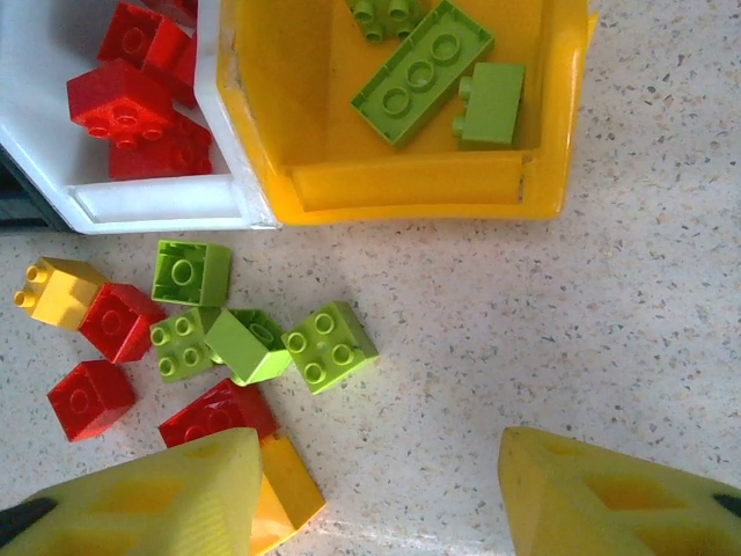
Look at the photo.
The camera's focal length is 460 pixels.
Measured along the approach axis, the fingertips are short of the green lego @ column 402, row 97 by 16.0 centimetres.
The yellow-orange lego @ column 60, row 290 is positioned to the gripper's left.
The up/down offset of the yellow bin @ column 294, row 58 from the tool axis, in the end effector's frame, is 7.3 centimetres up.
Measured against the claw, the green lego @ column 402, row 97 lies right.
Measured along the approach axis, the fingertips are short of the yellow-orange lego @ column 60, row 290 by 15.4 centimetres.
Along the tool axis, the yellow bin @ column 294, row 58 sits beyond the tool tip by 14.9 centimetres.
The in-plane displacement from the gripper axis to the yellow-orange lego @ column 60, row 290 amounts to 17.6 centimetres to the left and 4.2 centimetres down.
